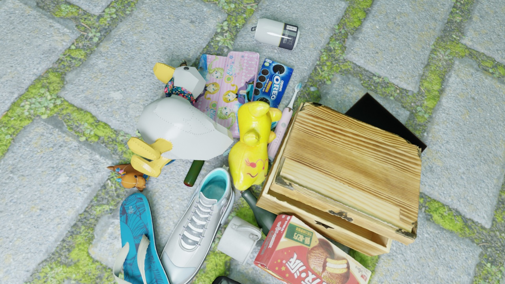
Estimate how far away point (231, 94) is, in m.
0.882
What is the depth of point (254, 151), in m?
0.754
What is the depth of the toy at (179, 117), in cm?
77.7
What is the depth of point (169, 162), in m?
0.819
